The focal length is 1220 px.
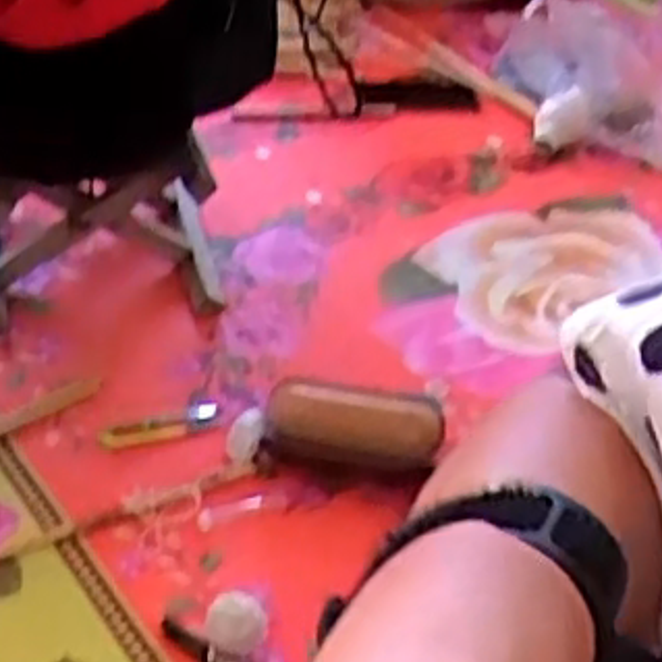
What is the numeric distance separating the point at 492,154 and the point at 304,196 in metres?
0.259

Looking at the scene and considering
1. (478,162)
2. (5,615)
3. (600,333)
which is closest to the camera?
(600,333)

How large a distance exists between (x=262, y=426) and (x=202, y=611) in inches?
7.33

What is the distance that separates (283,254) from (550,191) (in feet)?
1.110

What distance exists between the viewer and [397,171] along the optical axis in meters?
1.468

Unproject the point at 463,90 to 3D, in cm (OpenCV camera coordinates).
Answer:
(17.3, -31.5, 161.4)

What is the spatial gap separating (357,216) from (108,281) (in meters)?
0.300

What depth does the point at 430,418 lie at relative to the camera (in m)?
1.083

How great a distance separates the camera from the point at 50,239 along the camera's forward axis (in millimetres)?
1226

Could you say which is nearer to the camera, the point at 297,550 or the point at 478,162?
the point at 297,550

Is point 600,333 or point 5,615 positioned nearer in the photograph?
point 600,333

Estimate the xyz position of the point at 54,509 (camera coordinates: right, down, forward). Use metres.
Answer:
(-0.233, 0.151, 1.020)

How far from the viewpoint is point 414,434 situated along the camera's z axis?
1.073 metres

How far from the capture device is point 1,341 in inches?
46.31

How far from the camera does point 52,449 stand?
1086mm

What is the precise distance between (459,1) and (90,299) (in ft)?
2.734

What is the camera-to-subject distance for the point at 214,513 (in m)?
1.023

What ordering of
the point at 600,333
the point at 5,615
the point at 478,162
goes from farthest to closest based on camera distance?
the point at 478,162 → the point at 5,615 → the point at 600,333

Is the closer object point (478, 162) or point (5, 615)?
point (5, 615)

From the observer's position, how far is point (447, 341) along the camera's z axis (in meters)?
1.229

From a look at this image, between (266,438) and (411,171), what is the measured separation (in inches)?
19.96

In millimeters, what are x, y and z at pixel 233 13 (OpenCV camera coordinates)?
(-83, -269, 1025)

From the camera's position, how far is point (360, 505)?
1027 mm
